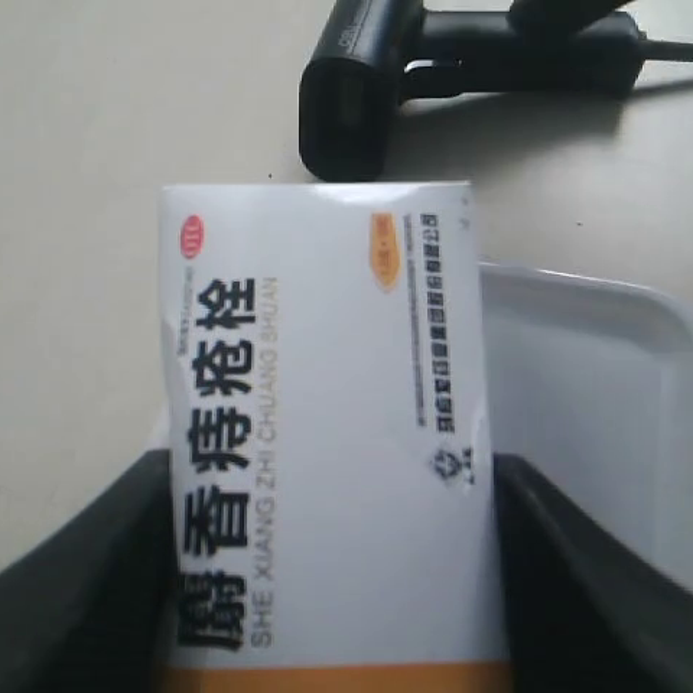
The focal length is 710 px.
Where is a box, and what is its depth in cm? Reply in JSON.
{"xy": [324, 318], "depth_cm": 10.9}
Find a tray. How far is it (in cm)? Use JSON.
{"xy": [605, 393], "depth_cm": 27.1}
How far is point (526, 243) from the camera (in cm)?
31.6
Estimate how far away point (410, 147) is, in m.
0.355
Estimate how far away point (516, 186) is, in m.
0.335
